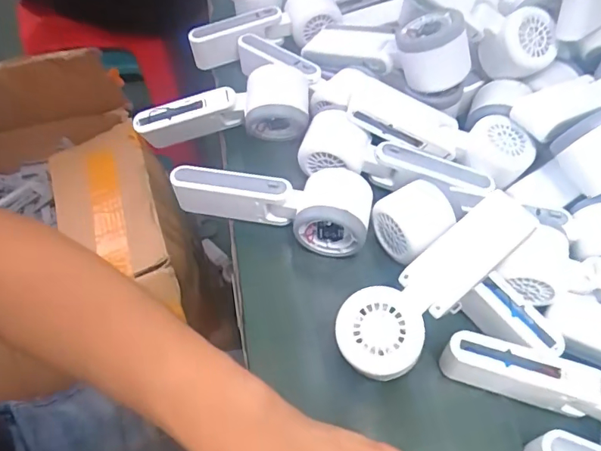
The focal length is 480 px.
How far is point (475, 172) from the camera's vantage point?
41.6 centimetres

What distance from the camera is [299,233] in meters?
0.40

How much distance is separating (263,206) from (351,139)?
0.10 m

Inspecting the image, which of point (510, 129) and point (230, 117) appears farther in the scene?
point (230, 117)

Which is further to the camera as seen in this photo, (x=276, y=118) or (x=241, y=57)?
(x=241, y=57)

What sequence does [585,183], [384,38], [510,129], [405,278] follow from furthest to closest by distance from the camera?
1. [384,38]
2. [510,129]
3. [585,183]
4. [405,278]

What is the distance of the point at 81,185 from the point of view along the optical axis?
819 mm

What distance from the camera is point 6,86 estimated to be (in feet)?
2.33

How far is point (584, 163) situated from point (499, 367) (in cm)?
17.4

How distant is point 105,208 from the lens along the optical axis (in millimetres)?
695

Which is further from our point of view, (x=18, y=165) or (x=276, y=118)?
(x=18, y=165)

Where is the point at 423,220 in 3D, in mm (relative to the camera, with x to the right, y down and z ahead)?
(98, -4, 386)

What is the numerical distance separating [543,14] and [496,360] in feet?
1.03

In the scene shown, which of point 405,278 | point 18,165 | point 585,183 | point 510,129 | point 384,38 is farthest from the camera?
point 18,165

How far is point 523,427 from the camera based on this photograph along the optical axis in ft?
1.10

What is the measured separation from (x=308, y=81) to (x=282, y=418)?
31.5 cm

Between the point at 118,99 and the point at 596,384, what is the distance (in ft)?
2.28

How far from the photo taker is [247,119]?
0.45m

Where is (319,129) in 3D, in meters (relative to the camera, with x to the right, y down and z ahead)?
(0.017, -0.086, 0.434)

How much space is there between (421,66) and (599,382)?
27.6 centimetres

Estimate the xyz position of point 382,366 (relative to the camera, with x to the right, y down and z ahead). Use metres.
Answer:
(0.054, 0.092, 0.317)

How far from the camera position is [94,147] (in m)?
0.77

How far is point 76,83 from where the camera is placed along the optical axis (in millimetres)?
697
